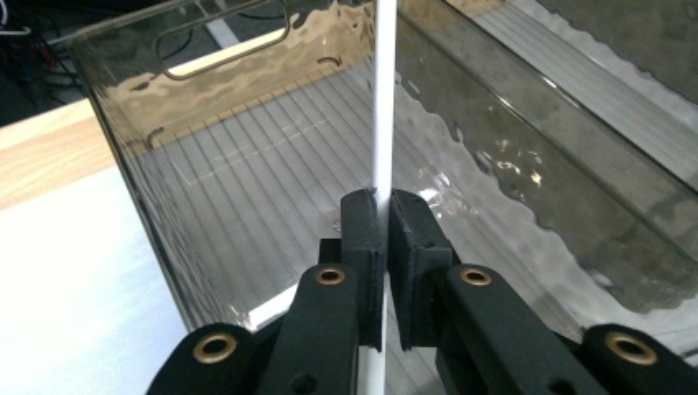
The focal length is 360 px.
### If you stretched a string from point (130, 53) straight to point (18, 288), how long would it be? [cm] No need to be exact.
14 cm

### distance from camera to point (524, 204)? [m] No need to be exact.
0.19 m

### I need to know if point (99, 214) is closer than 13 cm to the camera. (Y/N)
N

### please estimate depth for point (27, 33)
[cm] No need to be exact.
110 cm

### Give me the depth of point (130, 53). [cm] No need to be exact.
20 cm

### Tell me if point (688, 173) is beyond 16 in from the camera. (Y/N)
N

